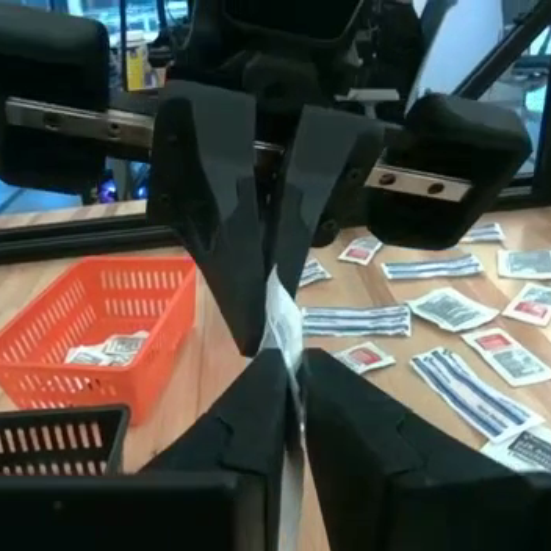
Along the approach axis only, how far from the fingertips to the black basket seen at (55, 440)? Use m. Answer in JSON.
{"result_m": 0.134}

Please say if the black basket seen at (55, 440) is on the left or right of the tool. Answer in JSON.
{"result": "left"}

